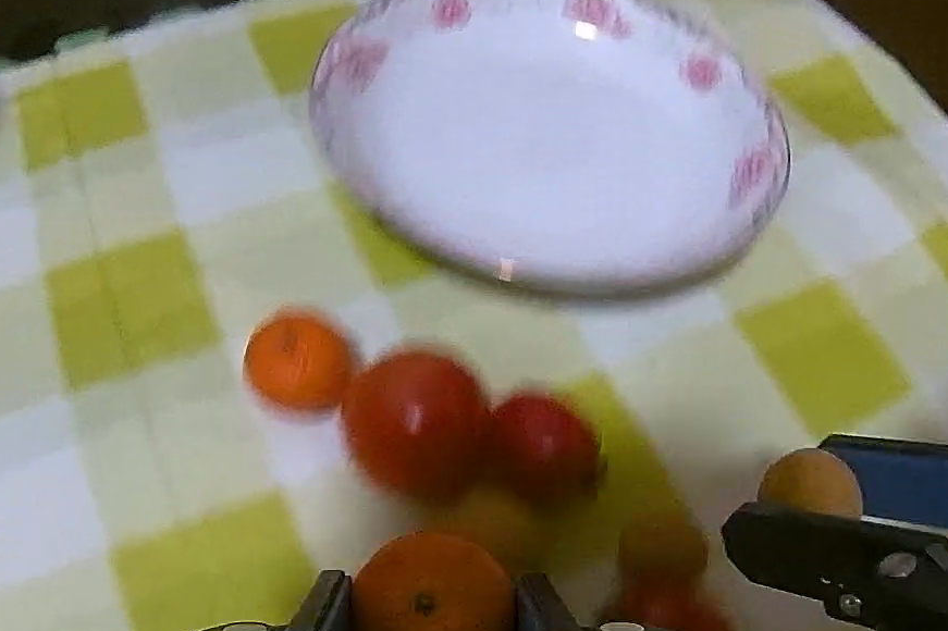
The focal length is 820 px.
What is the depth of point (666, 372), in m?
0.267
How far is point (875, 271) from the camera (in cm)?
29.6
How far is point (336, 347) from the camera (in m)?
0.236
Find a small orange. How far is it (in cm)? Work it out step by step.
Location: (298, 365)
Edges: (282, 407), (316, 314)
Apparent span = √((316 - 282)² + (407 - 314)²) = 99 px
True span ≈ 2.9 cm
Depth = focal length · true span / apparent span = 820 · 2.9 / 99 = 24.0 cm
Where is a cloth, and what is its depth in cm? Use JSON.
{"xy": [26, 443], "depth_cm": 23.4}
